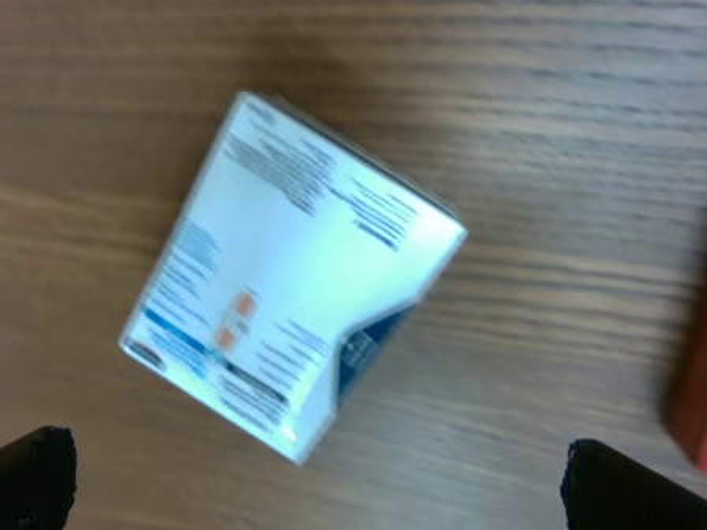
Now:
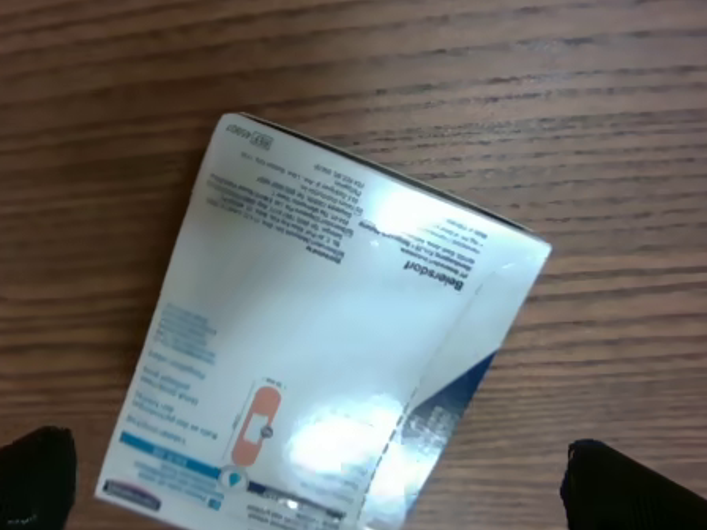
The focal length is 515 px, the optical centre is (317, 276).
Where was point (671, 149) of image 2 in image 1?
[608, 173]
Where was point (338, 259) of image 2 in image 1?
[311, 213]
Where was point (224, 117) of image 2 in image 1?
[244, 96]
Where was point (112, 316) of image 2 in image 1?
[155, 225]
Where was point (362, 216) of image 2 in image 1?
[331, 184]
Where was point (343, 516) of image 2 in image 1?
[287, 401]
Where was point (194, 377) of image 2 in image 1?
[200, 279]
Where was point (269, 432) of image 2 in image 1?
[246, 330]
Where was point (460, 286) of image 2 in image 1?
[396, 248]
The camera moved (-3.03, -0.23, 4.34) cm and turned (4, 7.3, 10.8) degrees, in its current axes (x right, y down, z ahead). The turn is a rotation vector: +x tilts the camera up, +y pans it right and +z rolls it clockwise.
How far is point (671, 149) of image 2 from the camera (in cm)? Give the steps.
Same point in image 1: (608, 173)
Lens distortion: small
Corrected for the turn = (608, 173) rotated by (-4, -7.3, -10.8) degrees = (505, 172)
Disparity in x = 505 - 671 = -166 px
Pixels from centre = 505 - 317 = 188 px
Depth = (focal length * move right - pixels from centre * move ahead) / disparity = (515 * (-3.03) - 188 * 4.34) / (-166) = (-1560.45 - 815.92) / (-166) = -2376.37 / (-166) = 14.3 cm
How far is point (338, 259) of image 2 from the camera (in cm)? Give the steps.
Same point in image 1: (311, 213)
Lens distortion: small
Corrected for the turn = (311, 213) rotated by (-4, -7.3, -10.8) degrees = (237, 257)
Disparity in x = 237 - 338 = -101 px
Pixels from centre = 237 - 317 = -80 px
Depth = (focal length * move right - pixels from centre * move ahead) / disparity = (515 * (-3.03) - (-80) * 4.34) / (-101) = (-1560.45 - (-347.2)) / (-101) = -1213.25 / (-101) = 12.0 cm
